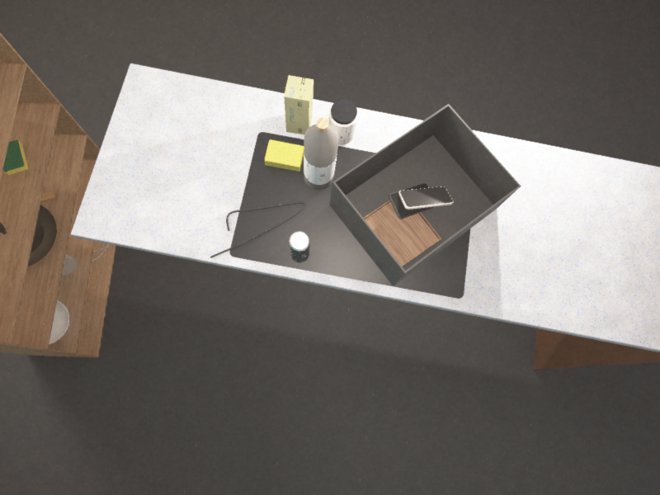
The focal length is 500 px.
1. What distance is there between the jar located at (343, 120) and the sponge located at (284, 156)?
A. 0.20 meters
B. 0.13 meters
A. 0.20 meters
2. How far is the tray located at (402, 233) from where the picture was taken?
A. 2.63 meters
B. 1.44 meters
B. 1.44 meters
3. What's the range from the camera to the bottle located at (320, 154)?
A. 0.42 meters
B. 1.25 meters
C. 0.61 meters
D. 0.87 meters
B. 1.25 meters
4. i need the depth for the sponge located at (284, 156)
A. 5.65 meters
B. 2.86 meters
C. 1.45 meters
C. 1.45 meters
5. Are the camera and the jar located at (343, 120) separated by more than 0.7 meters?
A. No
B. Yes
B. Yes
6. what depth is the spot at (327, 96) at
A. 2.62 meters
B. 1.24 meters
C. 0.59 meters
A. 2.62 meters
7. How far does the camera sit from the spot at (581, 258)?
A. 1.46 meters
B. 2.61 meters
A. 1.46 meters
